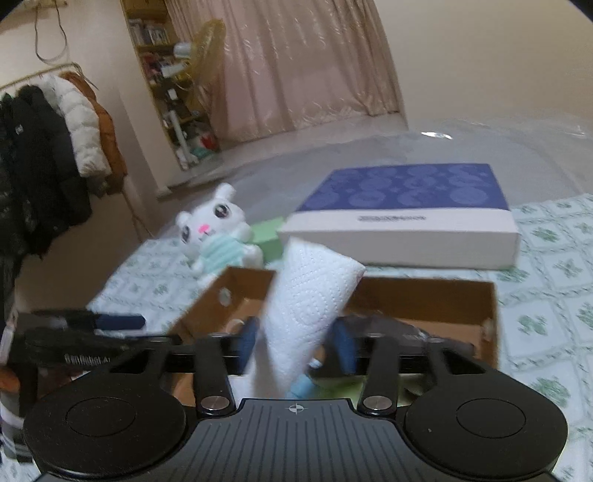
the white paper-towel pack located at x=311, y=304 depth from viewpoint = 13.0 cm
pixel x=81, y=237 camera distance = 114.3 cm
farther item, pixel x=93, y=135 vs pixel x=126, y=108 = pixel x=126, y=108
